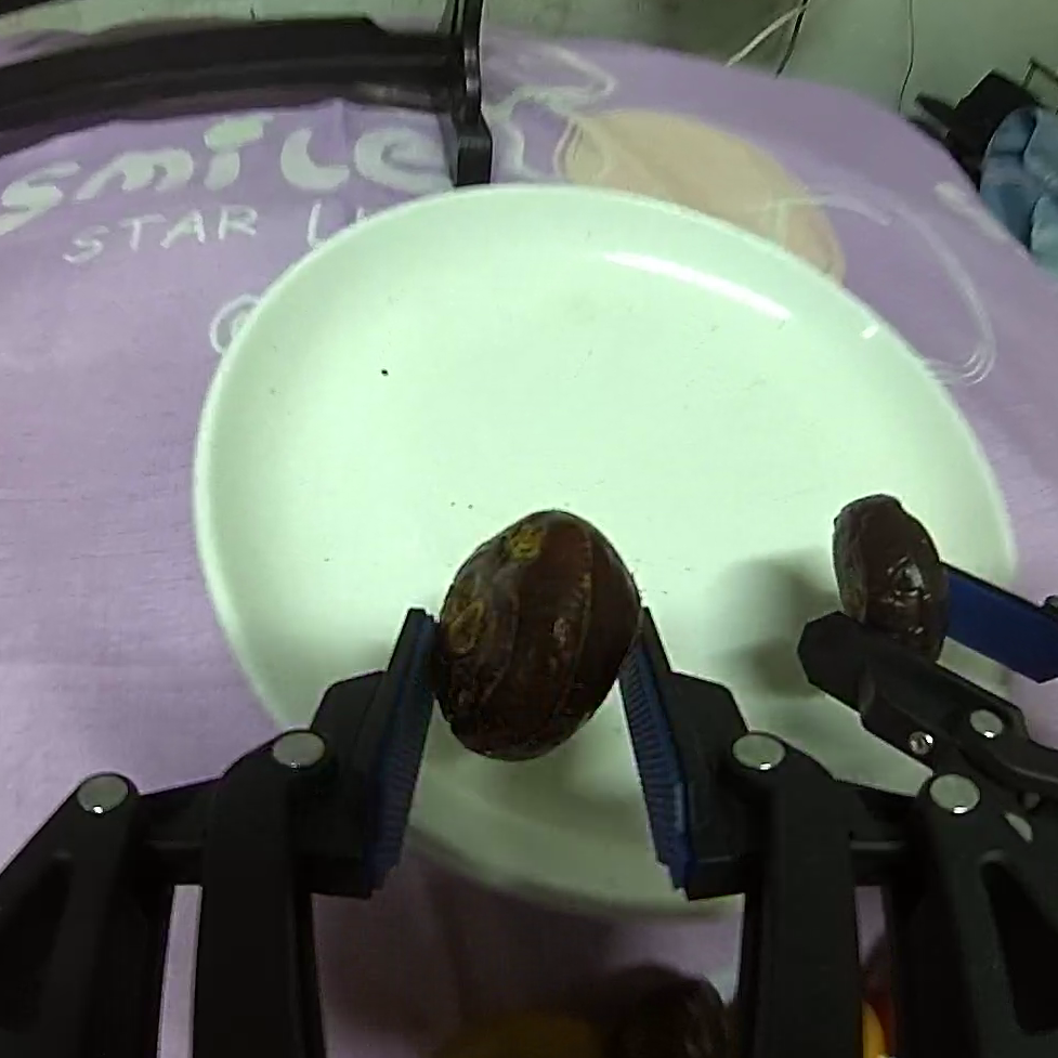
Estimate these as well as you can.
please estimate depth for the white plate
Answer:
It's 22.9cm away.
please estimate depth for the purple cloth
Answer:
It's 20.9cm away.
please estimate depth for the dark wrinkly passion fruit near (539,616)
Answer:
It's 9.8cm away.
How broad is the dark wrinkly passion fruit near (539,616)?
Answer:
Just about 3.1cm.
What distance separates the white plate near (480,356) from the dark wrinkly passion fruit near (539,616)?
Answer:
Estimated: 14.4cm.
